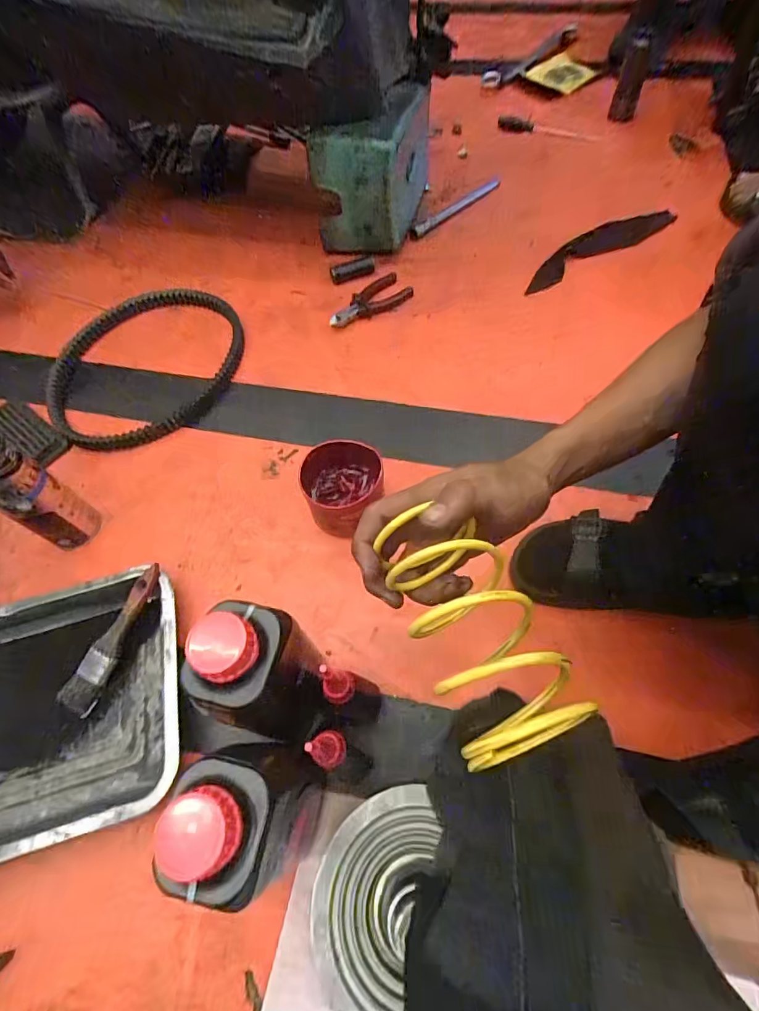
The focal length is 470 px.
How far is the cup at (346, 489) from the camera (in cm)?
58.7
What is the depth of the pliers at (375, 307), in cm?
79.7
